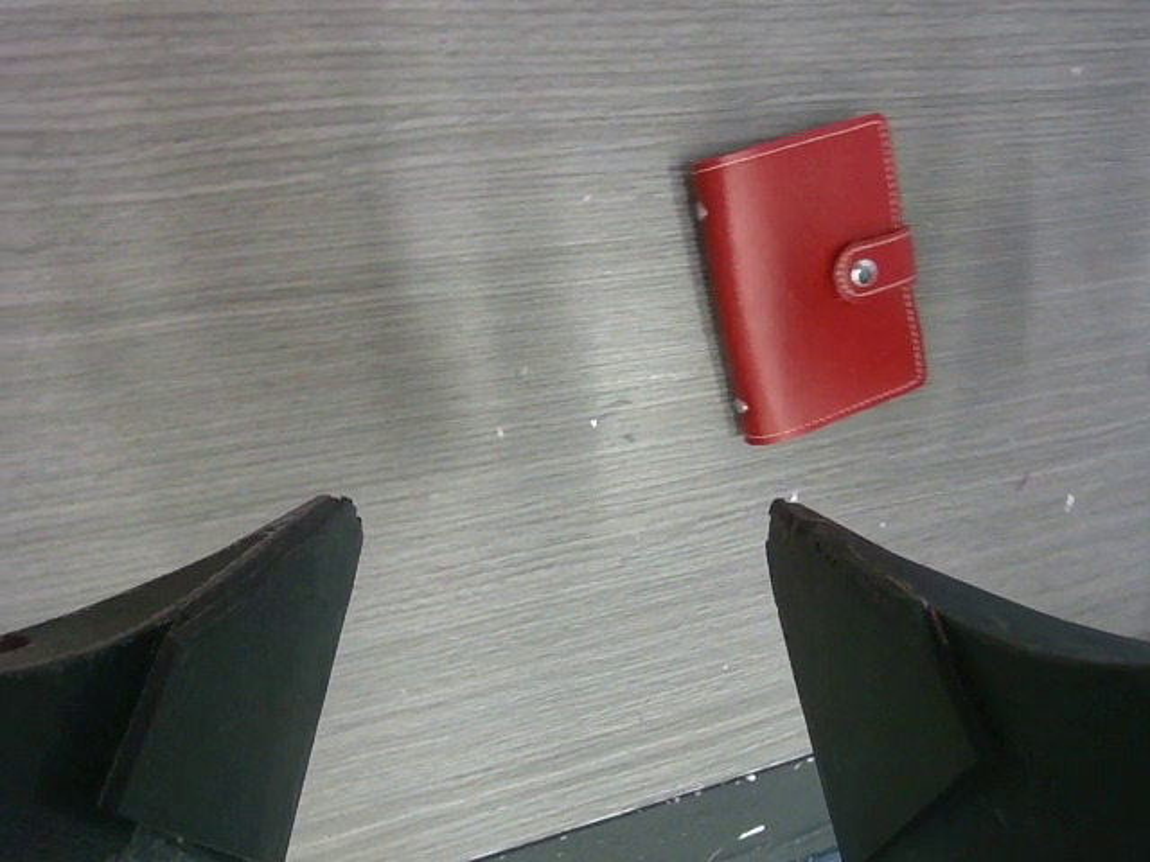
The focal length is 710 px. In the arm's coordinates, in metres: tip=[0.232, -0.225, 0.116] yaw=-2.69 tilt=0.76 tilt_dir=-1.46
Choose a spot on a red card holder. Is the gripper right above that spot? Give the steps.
Red card holder: at (809, 243)
Spot straight below the gripper: (474, 439)
Offset right in the picture ≈ 0.116 m
Offset up in the picture ≈ 0.067 m
Picture right, in the arm's axes = (cos(yaw), sin(yaw)) = (cos(-2.69), sin(-2.69)) = (-0.900, -0.436)
Picture up, in the arm's axes = (-sin(yaw), cos(yaw)) = (0.436, -0.900)
Move = offset right * picture right + offset up * picture up = 0.116 * (-0.900, -0.436) + 0.067 * (0.436, -0.900) = (-0.075, -0.111) m
New position = tip + move = (0.232, -0.225) + (-0.075, -0.111) = (0.157, -0.336) m
Length of the move = sqrt((-0.075)^2 + (-0.111)^2) = 0.134 m
Lined up (within 0.02 m)? 0.134 >= 0.02, so no
